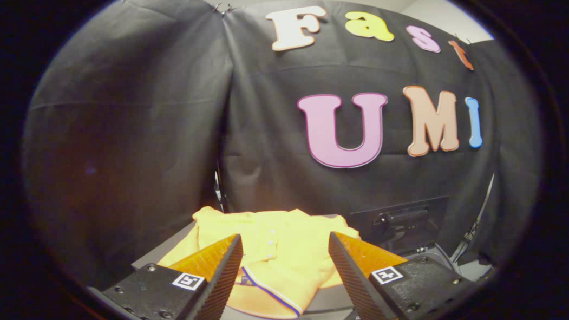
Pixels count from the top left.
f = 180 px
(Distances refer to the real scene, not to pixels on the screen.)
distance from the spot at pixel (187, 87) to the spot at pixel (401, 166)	80.1 cm.
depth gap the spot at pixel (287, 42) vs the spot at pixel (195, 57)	9.6 cm.
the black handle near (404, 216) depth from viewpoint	37.8 cm.
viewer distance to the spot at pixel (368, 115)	55.0 cm.
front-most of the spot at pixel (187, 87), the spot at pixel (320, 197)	The spot at pixel (187, 87).
